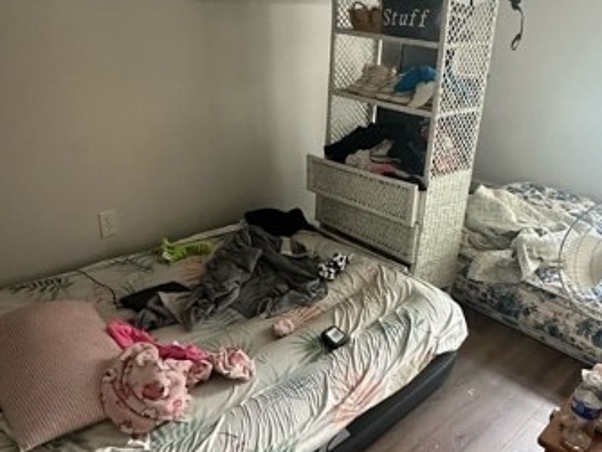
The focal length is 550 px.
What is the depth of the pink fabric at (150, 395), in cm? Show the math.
Opposite edges: (145, 344), (145, 435)
Actual span ~ 25.1 cm
Span in the image = 435 - 344 = 91 px
Distance = focal length * actual span / span in the image = 550 * 25.1 / 91 = 151.7 cm
